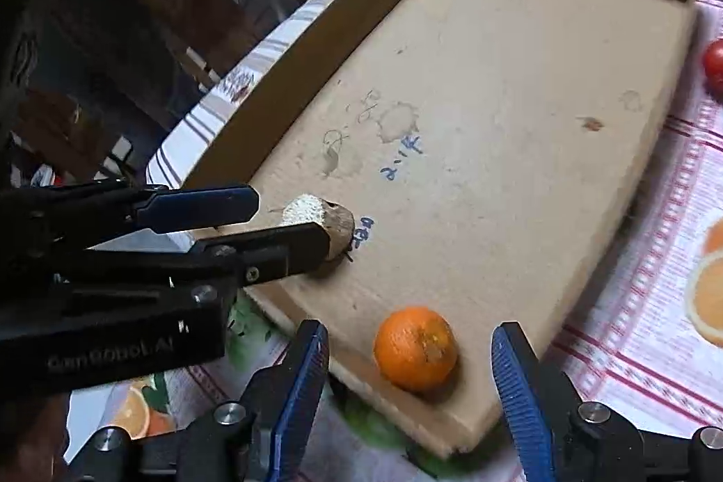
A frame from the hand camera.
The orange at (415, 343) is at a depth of six inches.
